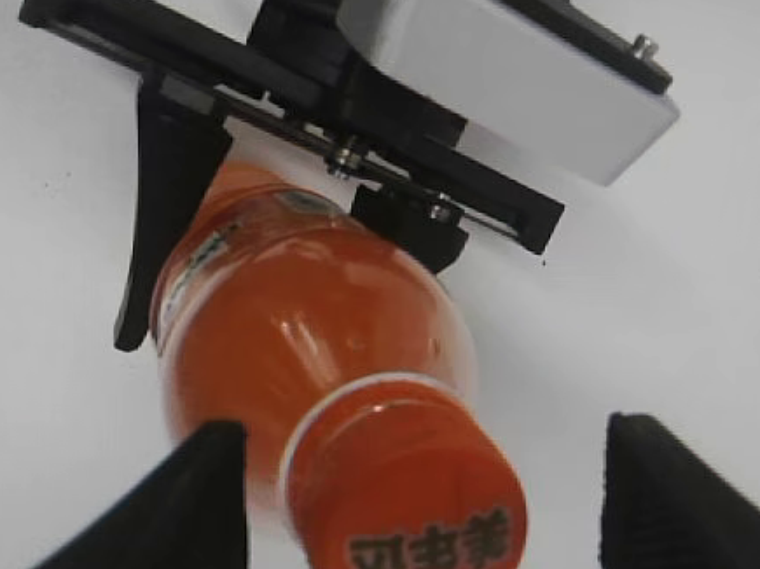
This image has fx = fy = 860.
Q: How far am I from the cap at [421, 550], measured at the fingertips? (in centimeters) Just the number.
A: 1.4
